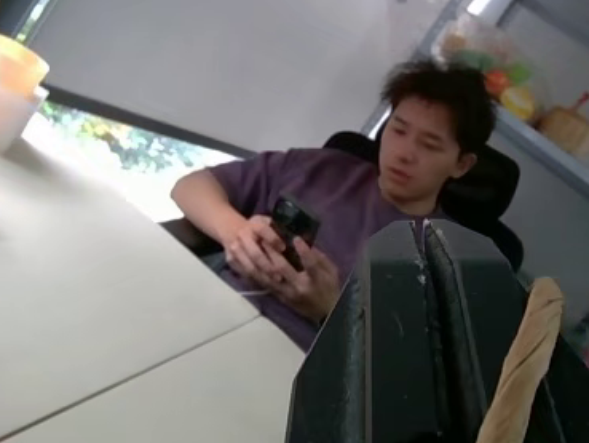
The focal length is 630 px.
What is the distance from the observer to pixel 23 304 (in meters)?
0.453

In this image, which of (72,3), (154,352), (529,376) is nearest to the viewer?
(529,376)

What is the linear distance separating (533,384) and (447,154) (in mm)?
1048

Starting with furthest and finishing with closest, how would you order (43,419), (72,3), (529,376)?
(72,3) → (43,419) → (529,376)

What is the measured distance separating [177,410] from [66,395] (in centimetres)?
8.8

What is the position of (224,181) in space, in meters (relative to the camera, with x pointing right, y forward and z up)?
(-0.132, 1.227, 0.077)

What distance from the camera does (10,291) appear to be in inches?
17.98

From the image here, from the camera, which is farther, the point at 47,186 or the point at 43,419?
the point at 47,186

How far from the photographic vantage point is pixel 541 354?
6.1 centimetres

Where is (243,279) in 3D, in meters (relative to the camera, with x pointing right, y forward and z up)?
(-0.080, 1.032, -0.092)

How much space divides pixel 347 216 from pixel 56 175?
586 millimetres

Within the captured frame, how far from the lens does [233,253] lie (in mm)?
997

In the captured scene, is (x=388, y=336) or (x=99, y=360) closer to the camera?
(x=388, y=336)

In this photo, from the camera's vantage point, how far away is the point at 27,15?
0.942 metres

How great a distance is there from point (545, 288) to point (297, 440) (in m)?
0.032

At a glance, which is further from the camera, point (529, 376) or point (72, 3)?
point (72, 3)

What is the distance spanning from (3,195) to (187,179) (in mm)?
659

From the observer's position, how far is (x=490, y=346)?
0.063 m

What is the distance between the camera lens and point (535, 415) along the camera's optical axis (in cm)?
5.9

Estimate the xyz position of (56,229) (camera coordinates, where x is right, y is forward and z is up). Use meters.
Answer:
(-0.209, 0.579, -0.007)

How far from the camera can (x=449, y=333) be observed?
0.068 metres

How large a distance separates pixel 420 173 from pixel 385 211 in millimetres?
107

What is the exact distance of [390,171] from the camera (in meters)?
1.106
